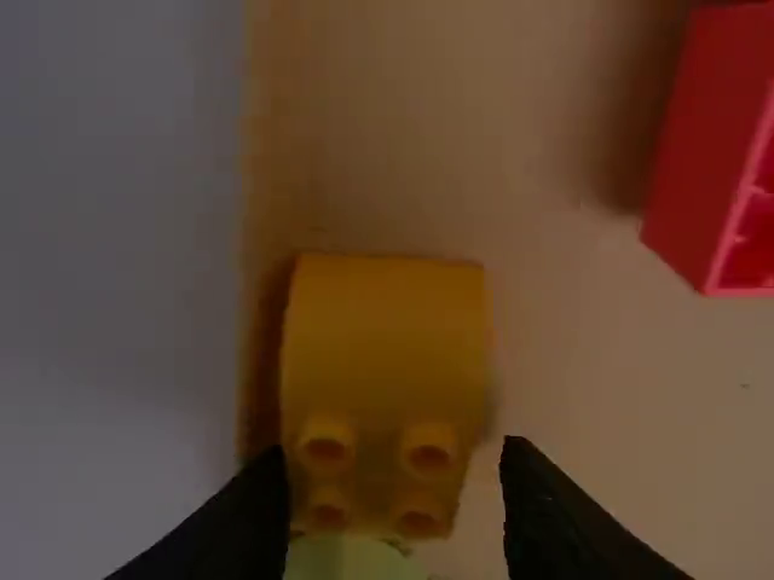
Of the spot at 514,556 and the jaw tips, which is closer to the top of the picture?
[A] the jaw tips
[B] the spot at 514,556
A

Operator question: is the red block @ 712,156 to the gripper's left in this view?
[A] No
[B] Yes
A

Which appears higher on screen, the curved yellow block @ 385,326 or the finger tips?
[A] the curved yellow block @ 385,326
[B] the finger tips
A

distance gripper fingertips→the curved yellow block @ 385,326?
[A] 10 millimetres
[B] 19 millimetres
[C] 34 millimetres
C

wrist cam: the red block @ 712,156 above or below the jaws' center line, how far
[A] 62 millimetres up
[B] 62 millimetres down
A

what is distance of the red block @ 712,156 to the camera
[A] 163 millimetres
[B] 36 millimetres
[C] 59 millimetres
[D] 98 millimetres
C

